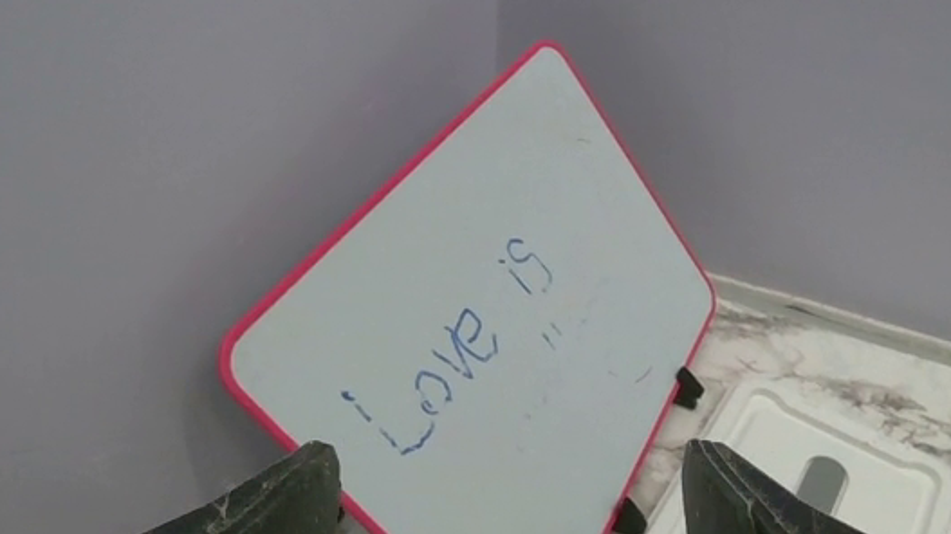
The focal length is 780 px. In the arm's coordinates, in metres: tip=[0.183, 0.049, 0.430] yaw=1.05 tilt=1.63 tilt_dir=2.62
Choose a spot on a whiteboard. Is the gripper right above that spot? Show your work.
Whiteboard: pixel (470, 345)
Going straight down, the gripper lands: below the picture
Error right in the picture: about -0.024 m
Error up in the picture: about 0.285 m
Picture right, in the arm's axes = (cos(yaw), sin(yaw)) = (cos(1.05), sin(1.05)) = (0.498, 0.867)
Picture up, in the arm's axes = (-sin(yaw), cos(yaw)) = (-0.867, 0.498)
Move = error right * picture right + error up * picture up = -0.024 * (0.498, 0.867) + 0.285 * (-0.867, 0.498) = (-0.259, 0.121) m
Target = tip + move = (0.183, 0.049) + (-0.259, 0.121) = (-0.076, 0.170) m
Length of the move = sqrt((-0.259)^2 + 0.121^2) = 0.286 m
Lined up (within 0.02 m)? 0.286 >= 0.02, so no
